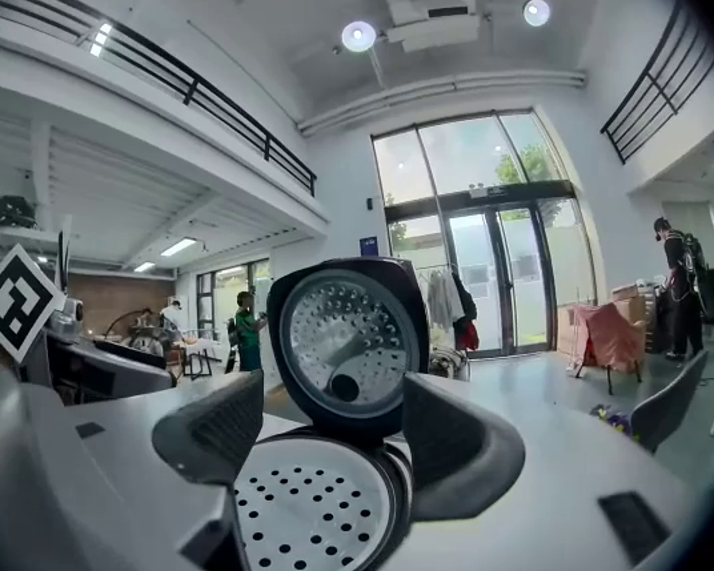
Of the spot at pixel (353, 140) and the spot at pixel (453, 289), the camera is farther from the spot at pixel (353, 140).
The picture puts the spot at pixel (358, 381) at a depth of 0.29 meters.
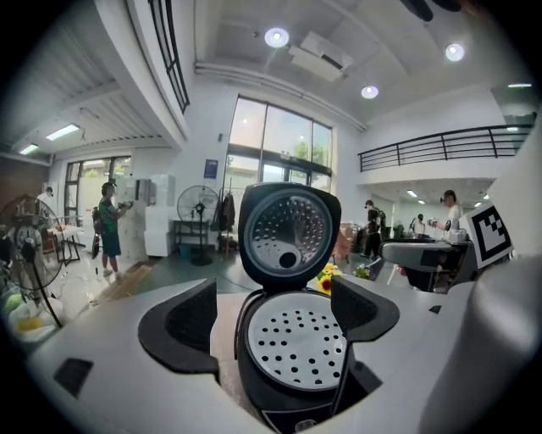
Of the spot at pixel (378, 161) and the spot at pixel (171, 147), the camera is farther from the spot at pixel (378, 161).
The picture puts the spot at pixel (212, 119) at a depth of 2.52 meters.
